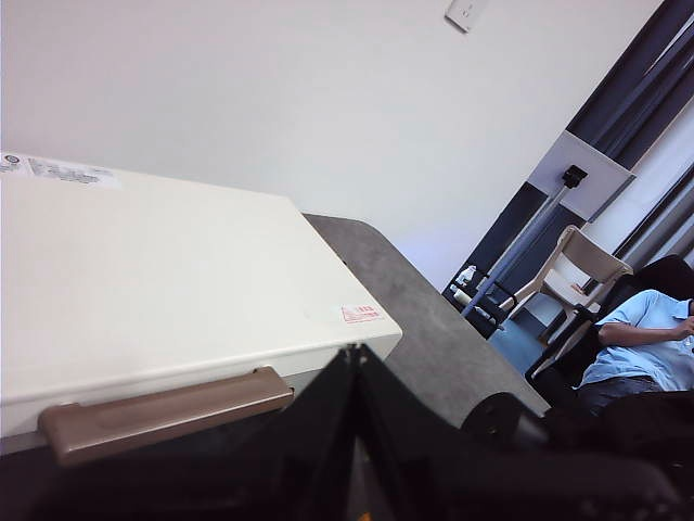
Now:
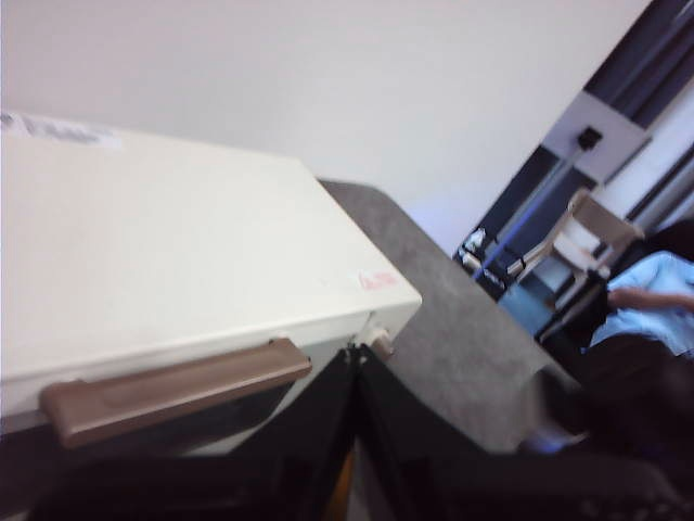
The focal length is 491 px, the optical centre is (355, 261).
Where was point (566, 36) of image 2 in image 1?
[547, 82]
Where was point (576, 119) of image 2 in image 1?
[560, 159]
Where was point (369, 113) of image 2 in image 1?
[359, 153]
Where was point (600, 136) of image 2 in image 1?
[585, 173]
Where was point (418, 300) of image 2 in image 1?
[399, 333]
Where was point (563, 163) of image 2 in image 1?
[550, 199]
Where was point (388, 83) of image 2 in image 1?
[377, 125]
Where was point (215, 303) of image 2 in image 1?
[203, 333]
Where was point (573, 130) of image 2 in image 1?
[557, 168]
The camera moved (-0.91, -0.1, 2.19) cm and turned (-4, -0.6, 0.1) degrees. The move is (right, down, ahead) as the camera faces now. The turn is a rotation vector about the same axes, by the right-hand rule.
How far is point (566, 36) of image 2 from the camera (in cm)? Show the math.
Match in image 1: (547, 82)
Lens distortion: small
Corrected for the turn = (547, 82) rotated by (4, 0.6, -0.1) degrees = (558, 41)
Disparity in x = 558 − 566 = -8 px, too small to triangulate
Depth ≈ 112.4 cm
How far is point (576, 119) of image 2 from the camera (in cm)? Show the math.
Match in image 1: (560, 159)
Lens distortion: small
Corrected for the turn = (560, 159) rotated by (4, 0.6, -0.1) degrees = (569, 122)
Disparity in x = 569 − 576 = -7 px, too small to triangulate
Depth ≈ 143.1 cm
